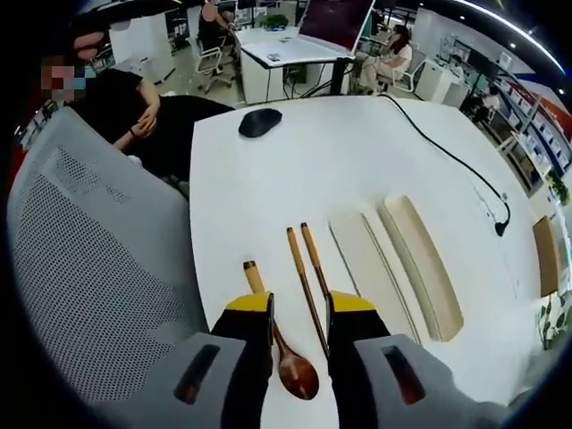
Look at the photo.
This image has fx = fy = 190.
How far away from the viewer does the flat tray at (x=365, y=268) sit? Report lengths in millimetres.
Approx. 221mm
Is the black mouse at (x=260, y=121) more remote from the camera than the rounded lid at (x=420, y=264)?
Yes
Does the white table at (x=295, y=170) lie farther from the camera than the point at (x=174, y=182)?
No
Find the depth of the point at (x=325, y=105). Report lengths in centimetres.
Approx. 42.8cm
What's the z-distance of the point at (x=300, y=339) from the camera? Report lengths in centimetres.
Approx. 17.6cm
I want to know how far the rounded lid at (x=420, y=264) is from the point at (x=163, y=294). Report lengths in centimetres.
Approx. 33.9cm
